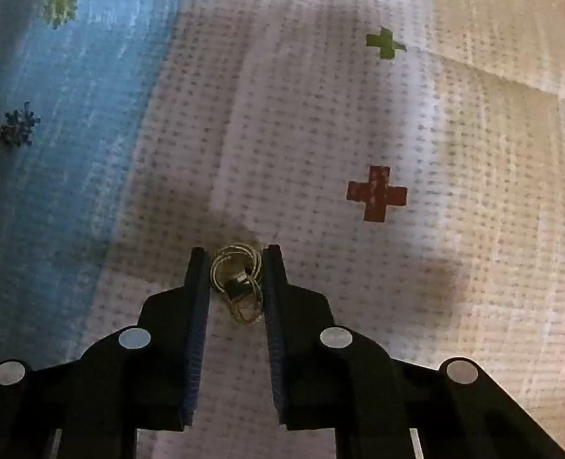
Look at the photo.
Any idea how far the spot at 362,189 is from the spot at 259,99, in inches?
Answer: 1.9
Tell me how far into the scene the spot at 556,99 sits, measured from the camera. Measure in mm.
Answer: 146
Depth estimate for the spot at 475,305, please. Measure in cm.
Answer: 13.0
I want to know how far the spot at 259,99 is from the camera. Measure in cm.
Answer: 13.8
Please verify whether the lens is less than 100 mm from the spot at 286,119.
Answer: no
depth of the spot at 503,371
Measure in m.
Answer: 0.128
